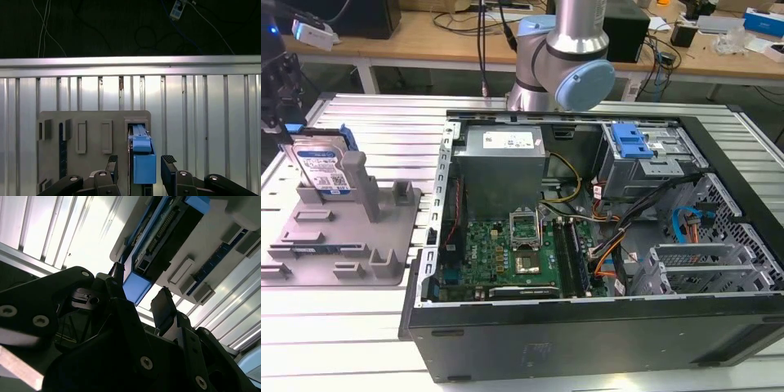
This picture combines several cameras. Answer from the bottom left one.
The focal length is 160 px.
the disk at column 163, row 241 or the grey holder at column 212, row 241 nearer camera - the disk
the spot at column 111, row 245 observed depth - 28.1 centimeters
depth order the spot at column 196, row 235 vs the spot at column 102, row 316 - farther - the spot at column 196, row 235
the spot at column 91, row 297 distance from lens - 10.1 centimeters
